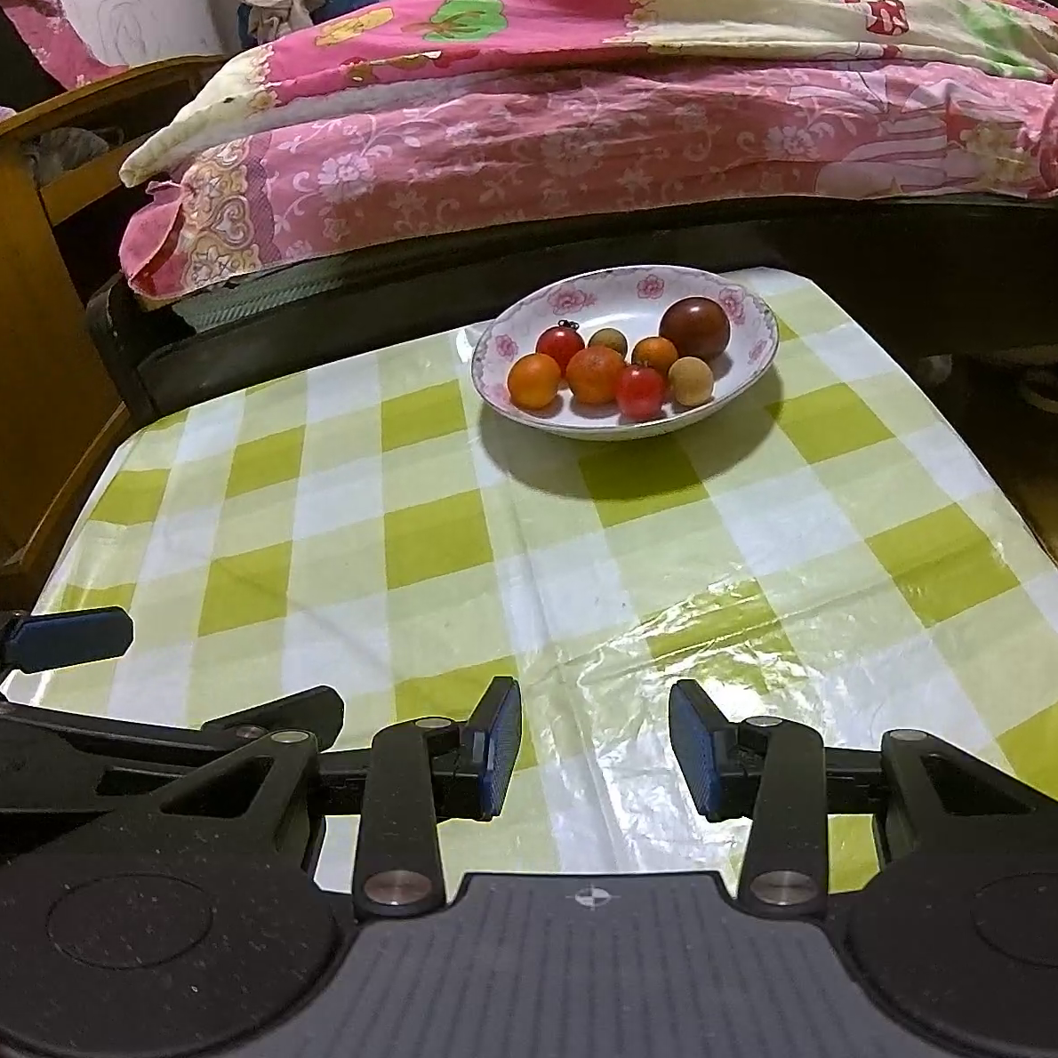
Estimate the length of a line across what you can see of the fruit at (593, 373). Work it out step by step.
Real size ~ 3.7 cm
Edge pixels: (584, 405), (602, 345)
Size in the image = sqrt((602 - 584)**2 + (405 - 345)**2) = 63 px
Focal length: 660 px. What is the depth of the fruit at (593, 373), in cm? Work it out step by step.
Depth = focal length * real size / size in the image = 660 * 3.7 / 63 = 38.8 cm
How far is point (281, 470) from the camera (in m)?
0.39
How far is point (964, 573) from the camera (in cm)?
26.4
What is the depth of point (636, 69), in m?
0.40
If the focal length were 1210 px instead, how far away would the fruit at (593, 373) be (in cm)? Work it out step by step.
Depth = focal length * real size / size in the image = 1210 * 3.7 / 63 = 71.1 cm
